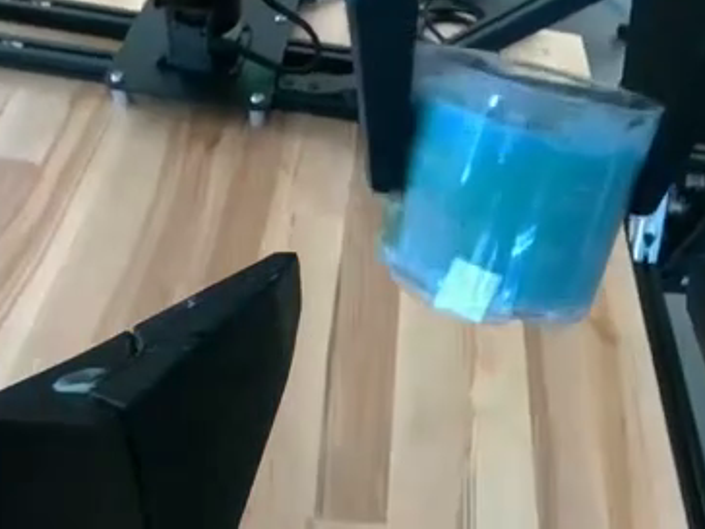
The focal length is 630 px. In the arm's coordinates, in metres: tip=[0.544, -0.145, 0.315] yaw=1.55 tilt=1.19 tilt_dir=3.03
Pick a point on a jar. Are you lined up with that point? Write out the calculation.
Jar: pixel (516, 210)
Going straight down, the gripper lands at: (494, 300)
Offset right in the picture ≈ 0.000 m
Offset up in the picture ≈ 0.010 m
Picture right, in the arm's axes = (cos(yaw), sin(yaw)) = (cos(1.55), sin(1.55)) = (0.021, 1.000)
Picture up, in the arm's axes = (-sin(yaw), cos(yaw)) = (-1.000, 0.021)
Move = offset right × picture right + offset up × picture up = 0.000 × (0.021, 1.000) + 0.010 × (-1.000, 0.021) = (-0.010, 0.000) m
New position = tip + move = (0.544, -0.145) + (-0.010, 0.000) = (0.534, -0.145) m
Length of the move = √((-0.010)² + 0.000²) = 0.010 m
Lined up (within 0.02 m)? 0.010 < 0.02, so yes
